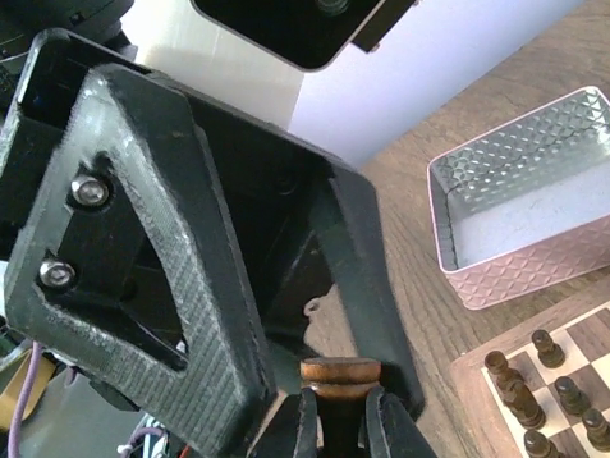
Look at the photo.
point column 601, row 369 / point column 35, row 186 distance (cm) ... 31
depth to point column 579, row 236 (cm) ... 35
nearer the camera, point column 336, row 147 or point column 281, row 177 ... point column 281, row 177
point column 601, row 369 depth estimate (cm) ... 29
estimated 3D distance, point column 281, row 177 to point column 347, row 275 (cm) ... 4
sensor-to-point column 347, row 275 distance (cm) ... 12
